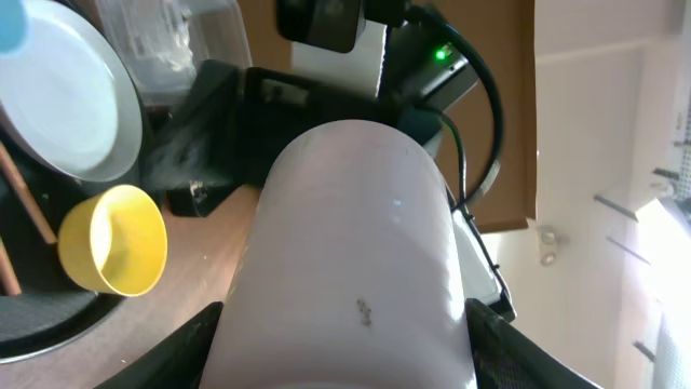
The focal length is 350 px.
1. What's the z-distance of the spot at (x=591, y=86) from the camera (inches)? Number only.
83.5
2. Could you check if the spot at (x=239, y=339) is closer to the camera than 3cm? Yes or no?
No
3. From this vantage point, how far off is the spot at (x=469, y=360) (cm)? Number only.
7.6
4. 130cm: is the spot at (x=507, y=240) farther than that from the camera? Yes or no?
Yes
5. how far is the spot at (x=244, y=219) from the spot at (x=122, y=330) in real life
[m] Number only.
0.458
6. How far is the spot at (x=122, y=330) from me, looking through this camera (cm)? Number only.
41.1
